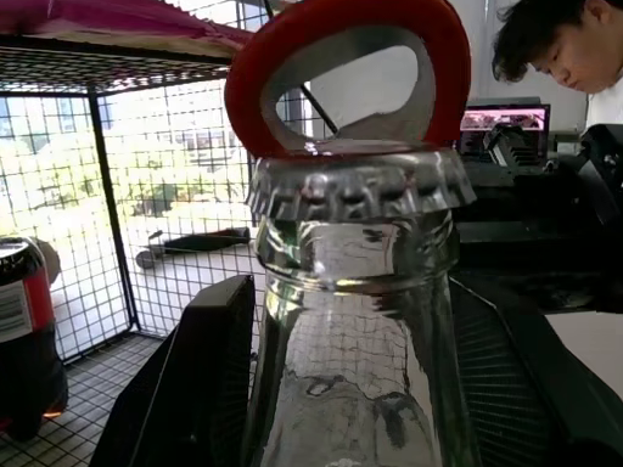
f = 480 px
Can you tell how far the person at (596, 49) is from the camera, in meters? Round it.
About 1.01 meters from the camera.

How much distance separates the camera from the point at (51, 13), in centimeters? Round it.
Somewhere near 16 centimeters.

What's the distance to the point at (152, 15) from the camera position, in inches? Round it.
Close to 7 inches.

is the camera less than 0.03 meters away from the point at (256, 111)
Nope

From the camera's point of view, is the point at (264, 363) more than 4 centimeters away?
Yep

